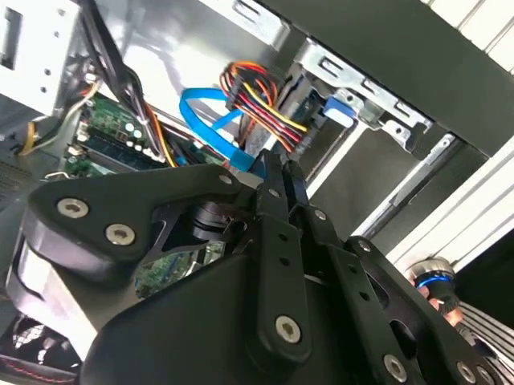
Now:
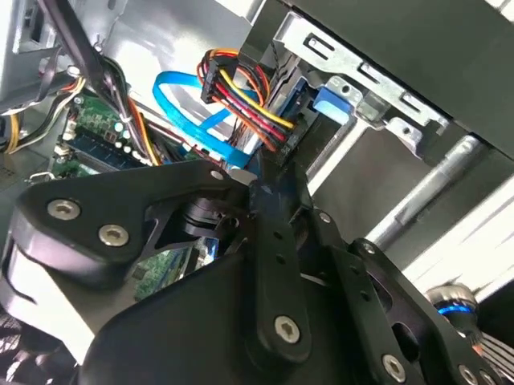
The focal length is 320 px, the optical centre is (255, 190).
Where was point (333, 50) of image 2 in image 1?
[342, 69]
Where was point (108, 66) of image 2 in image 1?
[128, 74]
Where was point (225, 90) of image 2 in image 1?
[247, 99]
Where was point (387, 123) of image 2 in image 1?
[383, 124]
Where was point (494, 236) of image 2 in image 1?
[468, 213]
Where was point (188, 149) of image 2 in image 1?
[199, 147]
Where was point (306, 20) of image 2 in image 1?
[320, 46]
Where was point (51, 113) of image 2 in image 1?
[63, 116]
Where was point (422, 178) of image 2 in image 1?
[411, 168]
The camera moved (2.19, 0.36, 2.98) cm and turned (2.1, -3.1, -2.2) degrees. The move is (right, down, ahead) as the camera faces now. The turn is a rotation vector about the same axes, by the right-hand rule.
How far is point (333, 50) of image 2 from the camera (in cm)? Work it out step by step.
In image 1: (342, 69)
Lens distortion: small
With the camera's turn undone = (342, 69) rotated by (-2.1, 3.1, 2.2) degrees = (364, 84)
Disparity in y = 84 - 50 = 34 px
Pixels from centre = 84 - 190 = -106 px
Depth = (focal length · move down - pixels from centre · move ahead) / disparity = (320 · 0.36 - (-106) · 2.98) / 34 = (115.2 - (-315.88)) / 34 = 431.08 / 34 = 12.7 cm
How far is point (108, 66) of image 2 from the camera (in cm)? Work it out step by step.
In image 1: (128, 74)
Lens distortion: small
With the camera's turn undone = (128, 74) rotated by (-2.1, 3.1, 2.2) degrees = (153, 85)
Disparity in x = 153 - 108 = 45 px
Pixels from centre = 153 - 255 = -102 px
Depth = (focal length · move right - pixels from centre · move ahead) / disparity = (320 · 2.19 - (-102) · 2.98) / 45 = (700.8 - (-303.96)) / 45 = 1004.76 / 45 = 22.3 cm
